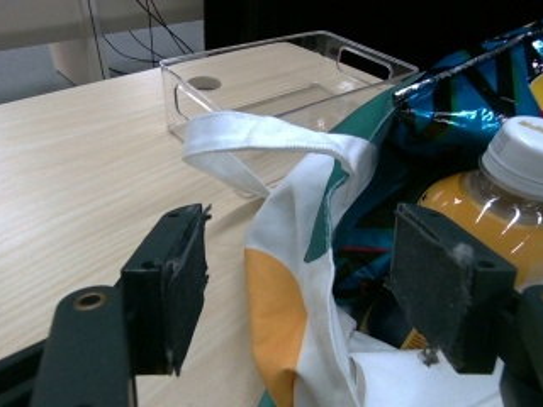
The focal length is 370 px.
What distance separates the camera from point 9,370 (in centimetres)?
6.0

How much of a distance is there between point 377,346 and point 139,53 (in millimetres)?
2156

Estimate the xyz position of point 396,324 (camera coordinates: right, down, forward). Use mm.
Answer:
(68, 67, 202)

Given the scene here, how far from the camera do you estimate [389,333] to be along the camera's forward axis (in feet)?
0.68

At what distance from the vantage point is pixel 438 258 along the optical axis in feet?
0.27

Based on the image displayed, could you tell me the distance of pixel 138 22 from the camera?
1.59 m

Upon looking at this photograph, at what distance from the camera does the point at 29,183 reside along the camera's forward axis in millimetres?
332

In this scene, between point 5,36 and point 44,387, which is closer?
point 44,387

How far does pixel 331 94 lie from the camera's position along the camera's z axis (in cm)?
54.9

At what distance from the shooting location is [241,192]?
0.35 metres

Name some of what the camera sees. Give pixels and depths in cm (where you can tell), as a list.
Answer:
- clear plastic tray (267, 77)
- orange drink bottle (521, 195): 13.4 cm
- white tote bag (284, 280): 21.0 cm

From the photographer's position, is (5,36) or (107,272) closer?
(107,272)

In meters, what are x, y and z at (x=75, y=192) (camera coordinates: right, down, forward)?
(-0.177, -0.010, 0.330)

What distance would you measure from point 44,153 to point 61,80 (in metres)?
1.84

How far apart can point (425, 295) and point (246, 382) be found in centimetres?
16.7

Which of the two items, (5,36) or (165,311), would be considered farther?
(5,36)

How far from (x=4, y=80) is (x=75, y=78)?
36.0 cm

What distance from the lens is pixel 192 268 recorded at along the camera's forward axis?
3.32 inches
